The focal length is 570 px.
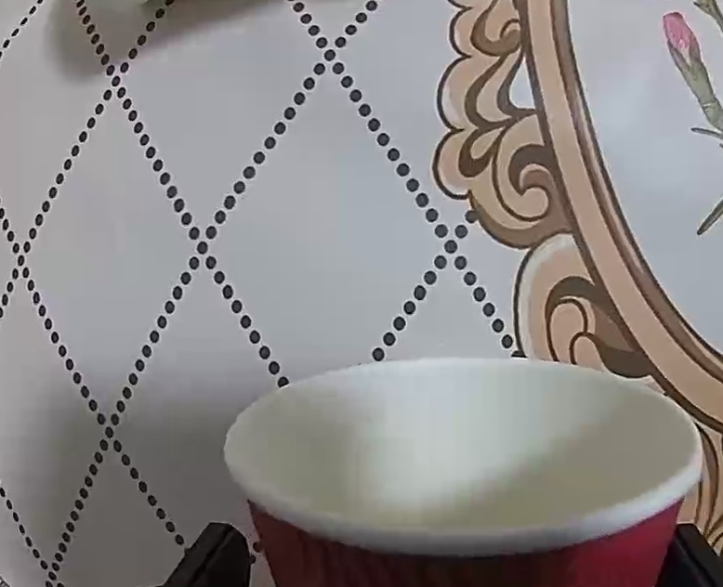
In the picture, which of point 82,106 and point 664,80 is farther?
point 82,106

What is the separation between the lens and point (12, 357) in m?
0.17

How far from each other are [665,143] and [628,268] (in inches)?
1.57

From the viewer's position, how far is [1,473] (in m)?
0.17

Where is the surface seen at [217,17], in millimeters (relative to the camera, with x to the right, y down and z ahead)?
(-46, -86, 158)

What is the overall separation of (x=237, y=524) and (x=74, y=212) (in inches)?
4.30

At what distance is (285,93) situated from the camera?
15.6cm

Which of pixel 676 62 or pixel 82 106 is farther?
pixel 82 106

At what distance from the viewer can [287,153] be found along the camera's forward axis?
156mm

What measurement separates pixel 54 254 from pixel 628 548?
0.18 metres

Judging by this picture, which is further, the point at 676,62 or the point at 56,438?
the point at 56,438

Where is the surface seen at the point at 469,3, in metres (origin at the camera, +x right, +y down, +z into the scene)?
(0.028, -0.086, 0.150)

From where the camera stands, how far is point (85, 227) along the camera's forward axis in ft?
0.54

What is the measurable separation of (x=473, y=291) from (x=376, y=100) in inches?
2.35

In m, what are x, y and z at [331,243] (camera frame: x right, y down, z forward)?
(-0.008, -0.014, 0.155)

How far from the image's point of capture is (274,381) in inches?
6.21

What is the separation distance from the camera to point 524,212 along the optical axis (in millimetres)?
149

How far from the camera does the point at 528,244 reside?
149mm

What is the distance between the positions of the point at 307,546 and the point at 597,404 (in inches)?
3.35

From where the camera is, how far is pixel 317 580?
0.07 m
